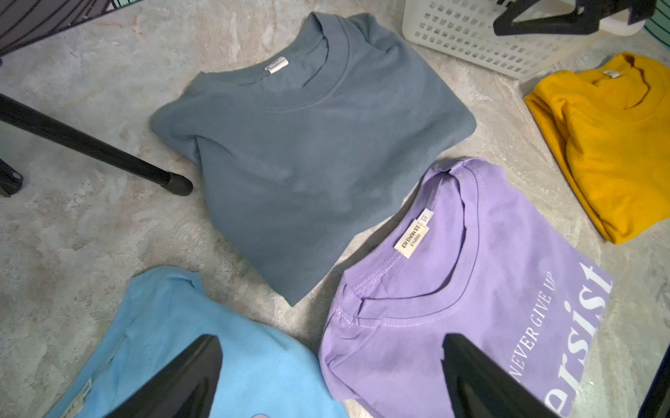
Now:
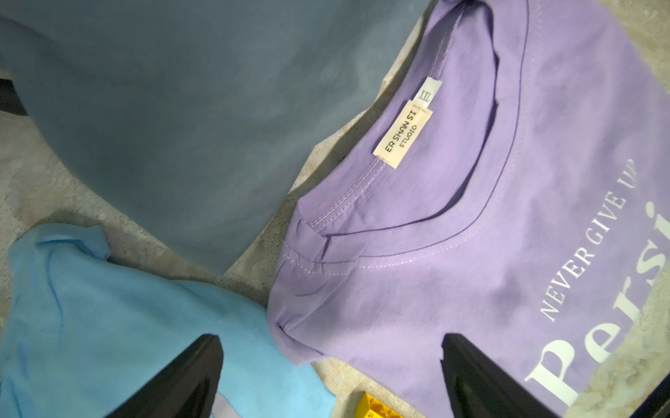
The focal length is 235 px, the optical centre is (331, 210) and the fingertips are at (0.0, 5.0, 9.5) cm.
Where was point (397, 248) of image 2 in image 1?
[409, 313]
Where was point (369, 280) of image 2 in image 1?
[389, 335]
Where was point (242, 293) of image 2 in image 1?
[295, 337]
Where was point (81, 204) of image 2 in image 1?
[189, 255]
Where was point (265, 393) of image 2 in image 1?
out of view
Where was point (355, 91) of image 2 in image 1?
[390, 205]
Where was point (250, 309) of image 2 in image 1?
[303, 349]
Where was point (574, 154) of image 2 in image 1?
[515, 264]
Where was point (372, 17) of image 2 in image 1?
[400, 170]
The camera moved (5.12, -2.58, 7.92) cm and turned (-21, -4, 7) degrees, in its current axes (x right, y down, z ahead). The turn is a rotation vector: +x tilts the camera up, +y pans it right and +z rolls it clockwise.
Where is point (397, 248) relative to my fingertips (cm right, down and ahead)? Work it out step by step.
In image 1: (409, 313)
Lens distortion: small, but non-square pixels can throw off triangulation
Depth ≈ 14.7 cm
Right of the camera ≈ 4.1 cm
Down from the camera ≈ 2.2 cm
From the fingertips = (right, down, depth) − fingertips = (4.1, 2.2, 14.7) − (0.0, 5.0, 9.5) = (4.1, -2.8, 5.2) cm
If I closed now, would that point be between the fingertips? no
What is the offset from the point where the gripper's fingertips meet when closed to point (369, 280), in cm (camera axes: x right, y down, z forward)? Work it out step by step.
In image 1: (389, 335)
Lens distortion: small, but non-square pixels can throw off triangulation
Depth ≈ 14.6 cm
Right of the camera ≈ 2.3 cm
Down from the camera ≈ 4.1 cm
From the fingertips = (right, down, depth) − fingertips = (2.3, 4.1, 14.6) − (0.0, 5.0, 9.5) = (2.3, -0.9, 5.1) cm
If I closed now, would that point be between the fingertips? no
